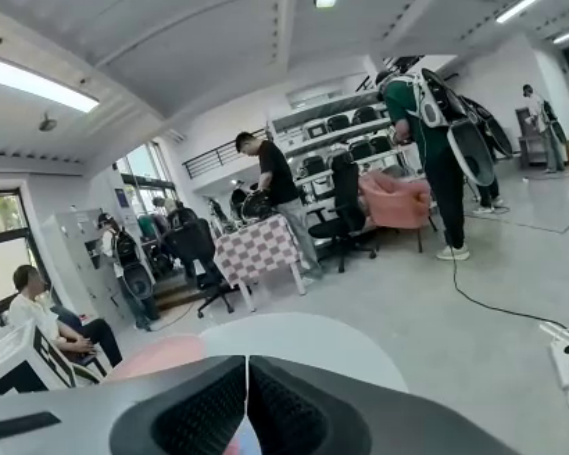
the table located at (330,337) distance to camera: 1.0 feet
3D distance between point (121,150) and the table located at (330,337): 12.7 feet
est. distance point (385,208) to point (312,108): 4.9 feet
